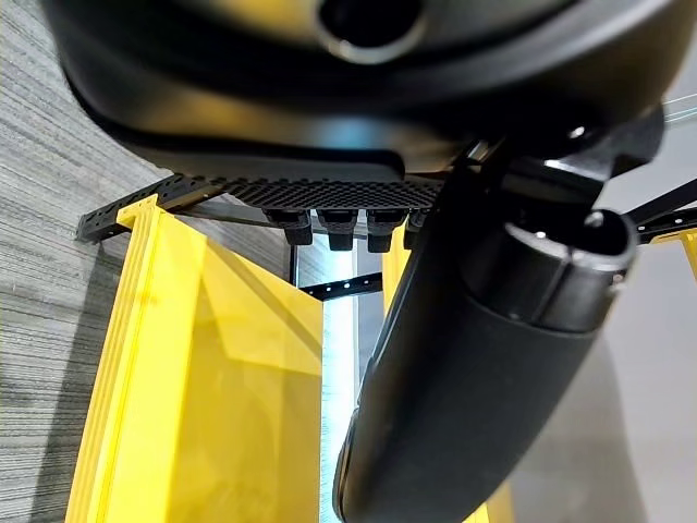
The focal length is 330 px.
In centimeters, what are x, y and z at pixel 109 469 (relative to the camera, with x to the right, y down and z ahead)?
(-28.0, 21.2, 36.1)

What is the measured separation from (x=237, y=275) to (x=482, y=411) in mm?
584

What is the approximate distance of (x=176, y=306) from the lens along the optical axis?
477mm

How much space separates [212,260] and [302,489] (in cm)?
45.4

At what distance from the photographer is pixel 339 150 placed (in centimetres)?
5.8

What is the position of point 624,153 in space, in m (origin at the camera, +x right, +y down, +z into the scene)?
(0.044, -0.021, 0.056)

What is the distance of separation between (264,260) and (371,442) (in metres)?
0.929

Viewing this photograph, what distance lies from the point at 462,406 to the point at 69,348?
2.181ft

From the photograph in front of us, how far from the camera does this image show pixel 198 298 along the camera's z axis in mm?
512

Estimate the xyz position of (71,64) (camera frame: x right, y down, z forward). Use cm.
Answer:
(-4.3, -3.1, 4.7)

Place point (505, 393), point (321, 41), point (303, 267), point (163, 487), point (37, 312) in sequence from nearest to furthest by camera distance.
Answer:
point (321, 41) → point (505, 393) → point (163, 487) → point (37, 312) → point (303, 267)

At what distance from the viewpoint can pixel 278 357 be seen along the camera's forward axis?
0.643m

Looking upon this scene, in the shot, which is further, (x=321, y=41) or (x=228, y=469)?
(x=228, y=469)

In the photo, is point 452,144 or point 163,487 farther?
point 163,487

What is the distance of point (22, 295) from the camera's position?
1.559 feet

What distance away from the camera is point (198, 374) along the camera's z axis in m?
0.483

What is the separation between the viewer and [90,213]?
558 millimetres

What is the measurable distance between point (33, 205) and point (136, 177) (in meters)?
0.187

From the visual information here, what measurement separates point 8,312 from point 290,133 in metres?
0.639

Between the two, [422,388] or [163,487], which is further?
[163,487]

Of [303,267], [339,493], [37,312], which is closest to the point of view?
[339,493]

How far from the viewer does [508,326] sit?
0.064m

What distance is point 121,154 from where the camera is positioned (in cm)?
63.6
